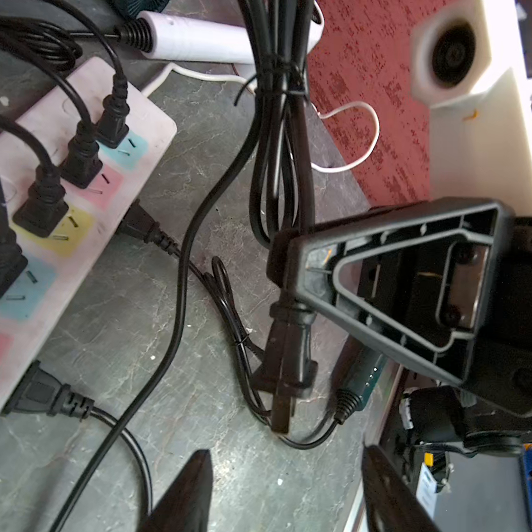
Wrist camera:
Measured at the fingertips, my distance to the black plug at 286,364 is 2.7 cm.
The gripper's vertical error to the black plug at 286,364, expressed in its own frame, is 2.3 cm up.
